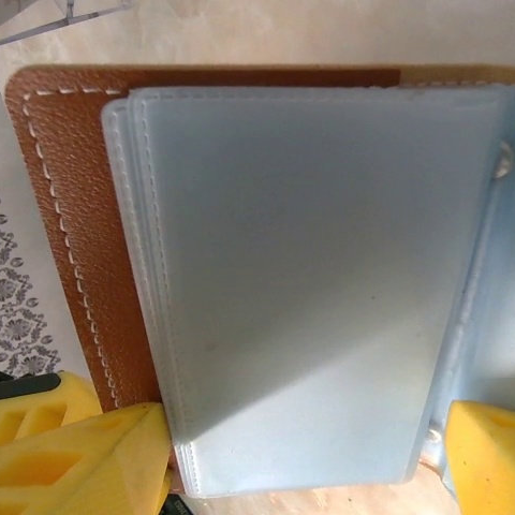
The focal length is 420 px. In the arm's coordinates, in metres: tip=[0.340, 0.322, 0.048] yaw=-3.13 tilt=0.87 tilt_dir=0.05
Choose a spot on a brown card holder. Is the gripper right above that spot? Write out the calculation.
Brown card holder: pixel (55, 102)
Spot straight below the gripper: (307, 421)
Gap right in the picture ~ -0.023 m
Gap up in the picture ~ 0.067 m
Picture right, in the arm's axes = (cos(yaw), sin(yaw)) = (cos(-3.13), sin(-3.13)) = (-1.000, -0.012)
Picture up, in the arm's axes = (-sin(yaw), cos(yaw)) = (0.012, -1.000)
Move = gap right * picture right + gap up * picture up = -0.023 * (-1.000, -0.012) + 0.067 * (0.012, -1.000) = (0.024, -0.067) m
New position = tip + move = (0.340, 0.322) + (0.024, -0.067) = (0.364, 0.255) m
Length of the move = sqrt(0.024**2 + (-0.067)**2) = 0.071 m
Lined up (within 0.02 m)? 0.071 >= 0.02, so no
